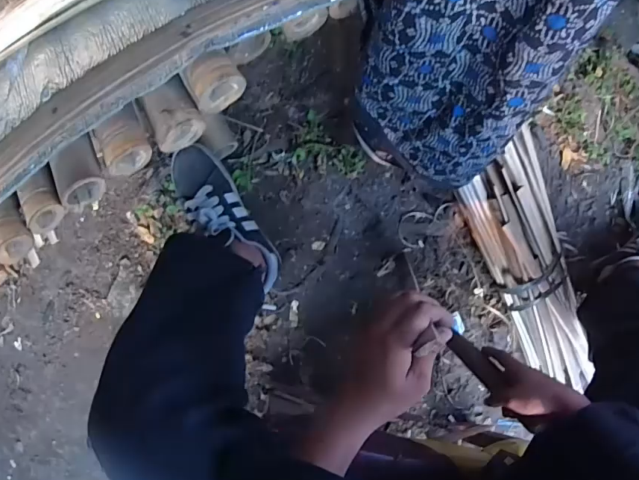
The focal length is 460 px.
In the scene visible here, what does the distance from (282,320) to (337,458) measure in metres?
0.480

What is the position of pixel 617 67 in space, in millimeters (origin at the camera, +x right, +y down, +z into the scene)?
(689, -412, 865)

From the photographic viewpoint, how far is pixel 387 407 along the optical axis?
376 mm

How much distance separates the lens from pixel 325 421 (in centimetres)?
38.4

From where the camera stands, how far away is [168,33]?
362mm

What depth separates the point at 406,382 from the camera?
37.8 centimetres

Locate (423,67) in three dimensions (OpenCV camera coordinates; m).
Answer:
(0.097, -0.169, 0.421)

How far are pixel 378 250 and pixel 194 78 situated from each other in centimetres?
56.2

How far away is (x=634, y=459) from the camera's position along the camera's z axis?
0.375 m

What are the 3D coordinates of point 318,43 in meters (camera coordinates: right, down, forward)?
(-0.015, -0.310, 0.693)

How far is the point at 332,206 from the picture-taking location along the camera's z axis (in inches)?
32.60

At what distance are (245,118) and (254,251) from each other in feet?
0.874

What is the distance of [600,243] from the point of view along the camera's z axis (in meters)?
0.887

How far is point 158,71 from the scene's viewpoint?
1.179ft

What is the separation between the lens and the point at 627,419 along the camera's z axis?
0.409 m
